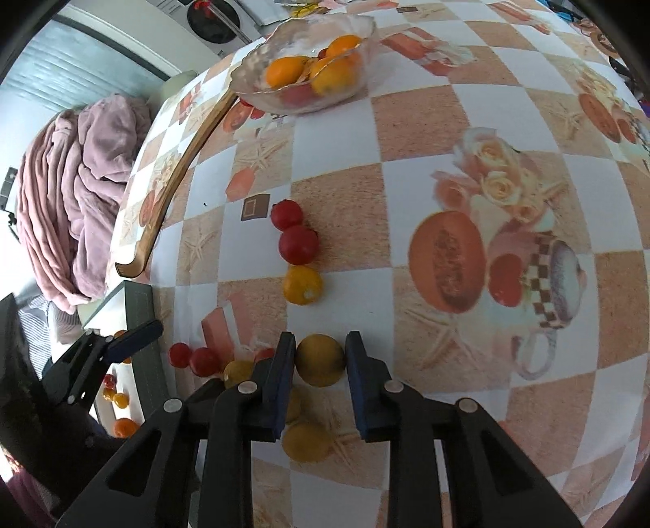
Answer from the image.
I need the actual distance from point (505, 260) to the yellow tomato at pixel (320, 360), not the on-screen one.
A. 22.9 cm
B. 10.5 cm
B
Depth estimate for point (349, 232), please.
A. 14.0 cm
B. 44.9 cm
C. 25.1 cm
A
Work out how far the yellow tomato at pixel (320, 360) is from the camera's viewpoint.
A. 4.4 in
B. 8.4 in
A
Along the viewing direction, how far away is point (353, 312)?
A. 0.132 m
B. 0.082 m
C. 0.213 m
A
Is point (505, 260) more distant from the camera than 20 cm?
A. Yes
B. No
B
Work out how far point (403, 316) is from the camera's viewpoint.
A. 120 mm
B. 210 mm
A
